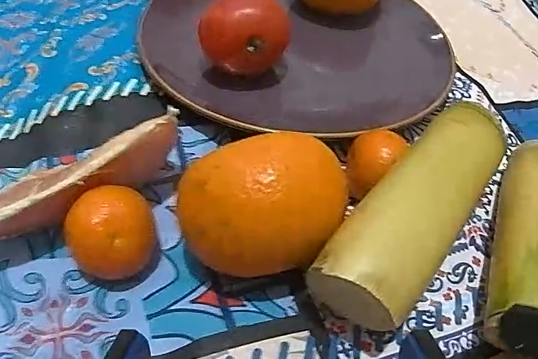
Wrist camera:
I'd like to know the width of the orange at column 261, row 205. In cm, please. Roughly 5.9 cm
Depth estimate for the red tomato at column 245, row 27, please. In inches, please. Roughly 8.2 in
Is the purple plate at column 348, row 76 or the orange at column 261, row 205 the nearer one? The orange
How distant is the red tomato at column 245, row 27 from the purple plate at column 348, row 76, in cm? Roughly 7.3 cm
